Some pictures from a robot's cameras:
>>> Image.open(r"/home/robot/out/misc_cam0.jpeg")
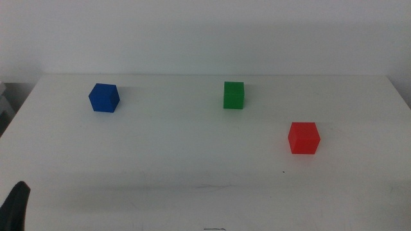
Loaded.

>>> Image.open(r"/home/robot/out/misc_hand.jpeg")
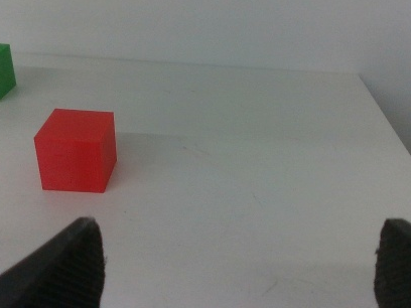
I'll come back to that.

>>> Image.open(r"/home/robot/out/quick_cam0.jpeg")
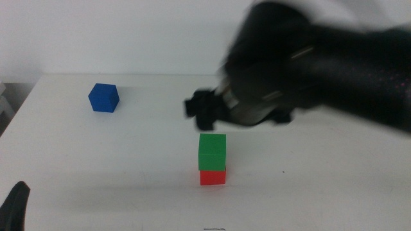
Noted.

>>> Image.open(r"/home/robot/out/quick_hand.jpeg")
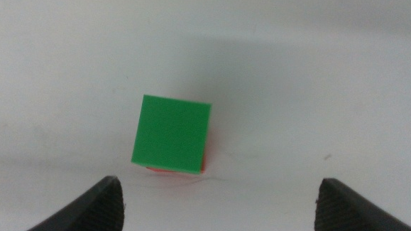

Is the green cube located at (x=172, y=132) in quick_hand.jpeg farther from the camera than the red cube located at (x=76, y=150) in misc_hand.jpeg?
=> no
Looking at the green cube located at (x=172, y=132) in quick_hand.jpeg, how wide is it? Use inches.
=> approximately 2.1 in
